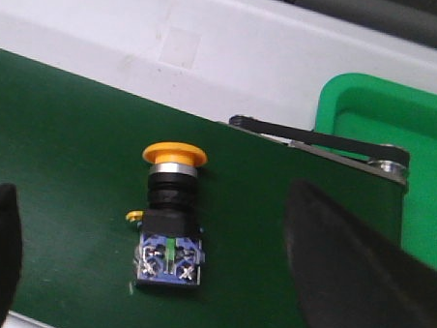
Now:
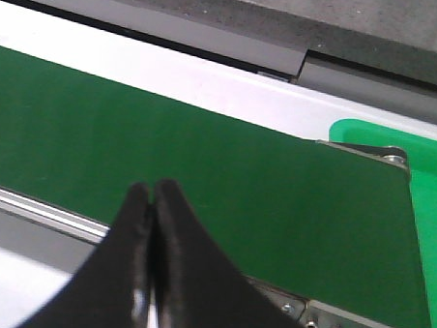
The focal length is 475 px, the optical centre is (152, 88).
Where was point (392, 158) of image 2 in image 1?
[388, 165]
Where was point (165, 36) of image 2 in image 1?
out of view
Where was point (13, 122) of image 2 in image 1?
out of view
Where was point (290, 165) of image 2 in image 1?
[249, 188]
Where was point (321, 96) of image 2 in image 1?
[323, 21]
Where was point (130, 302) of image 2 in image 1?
on the gripper
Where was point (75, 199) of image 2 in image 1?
out of view
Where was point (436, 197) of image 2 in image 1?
out of view
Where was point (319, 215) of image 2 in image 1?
[274, 269]
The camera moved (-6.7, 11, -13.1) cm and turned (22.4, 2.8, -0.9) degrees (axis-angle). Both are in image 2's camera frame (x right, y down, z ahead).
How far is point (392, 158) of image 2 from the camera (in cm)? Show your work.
Match in image 1: (388, 165)
Lens distortion: small
With the camera's turn undone = (388, 165) rotated by (-22.4, -2.8, 0.9) degrees = (391, 380)
Disparity in y = 380 - 158 = 222 px
Pixels from centre = 380 - 88 = 292 px
Depth = (focal length · move down - pixels from centre · move ahead) / disparity = (475 · 11 - 292 · (-13.1)) / 222 = (5225 - (-3825.2)) / 222 = 9050.2 / 222 = 40.8 cm
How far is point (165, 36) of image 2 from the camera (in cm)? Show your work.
Match in image 1: out of view, so can't triangulate
Depth ≈ 61.8 cm
